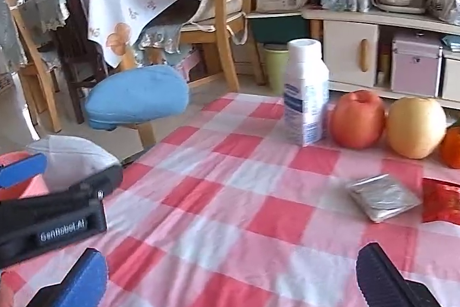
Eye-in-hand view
Prompt: Does a band rising from the image's bottom edge touch the red snack packet at (446, 202) before it touches the apple?
Response: yes

Prompt: After exchanging the two side halves of this picture, would the left half contain the silver foil wrapper?
Response: yes

Prompt: To move the apple toward the middle of the image, do I slide it left or right?
Response: left

Prompt: The apple would linger in the frame longest under a pan in which direction, right or left?
Response: right

Prompt: Which vertical rule-of-thirds line is the red snack packet at (446, 202) farther from: left or right?
Response: left

Prompt: Suppose a robot drags the silver foil wrapper a little to the left. Relative to the image, is that toward the centre or away from the centre?
Response: toward the centre

